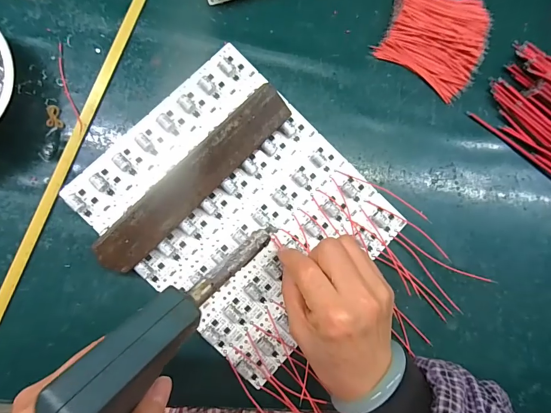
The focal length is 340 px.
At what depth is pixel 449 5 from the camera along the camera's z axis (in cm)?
34.1

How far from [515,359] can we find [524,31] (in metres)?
0.34

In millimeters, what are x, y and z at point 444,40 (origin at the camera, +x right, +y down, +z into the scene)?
(167, -165, 336)

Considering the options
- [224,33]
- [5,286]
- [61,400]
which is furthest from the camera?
[224,33]

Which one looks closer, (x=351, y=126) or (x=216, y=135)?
(x=216, y=135)

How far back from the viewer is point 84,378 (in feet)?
0.50

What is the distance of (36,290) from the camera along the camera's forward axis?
0.895ft

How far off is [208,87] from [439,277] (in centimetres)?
27.9

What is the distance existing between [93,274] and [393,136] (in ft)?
0.99

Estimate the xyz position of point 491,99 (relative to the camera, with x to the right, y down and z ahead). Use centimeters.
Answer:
(22.1, -11.0, 35.0)

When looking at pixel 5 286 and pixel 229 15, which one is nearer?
pixel 5 286

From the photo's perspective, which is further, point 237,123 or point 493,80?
point 493,80

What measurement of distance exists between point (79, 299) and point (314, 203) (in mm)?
218

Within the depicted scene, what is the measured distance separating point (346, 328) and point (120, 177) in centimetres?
22.1

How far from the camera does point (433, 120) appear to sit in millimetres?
342

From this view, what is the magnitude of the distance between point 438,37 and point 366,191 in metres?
0.17

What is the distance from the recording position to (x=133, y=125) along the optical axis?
0.30m

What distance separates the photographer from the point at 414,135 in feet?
1.11

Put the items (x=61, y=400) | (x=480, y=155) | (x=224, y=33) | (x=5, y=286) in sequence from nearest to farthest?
(x=61, y=400) → (x=5, y=286) → (x=224, y=33) → (x=480, y=155)

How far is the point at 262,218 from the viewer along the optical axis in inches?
11.56

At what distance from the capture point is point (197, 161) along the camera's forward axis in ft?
0.90

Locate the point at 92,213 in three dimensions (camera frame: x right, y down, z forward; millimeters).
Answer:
(-157, 6, 284)

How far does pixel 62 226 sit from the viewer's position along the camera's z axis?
280 millimetres
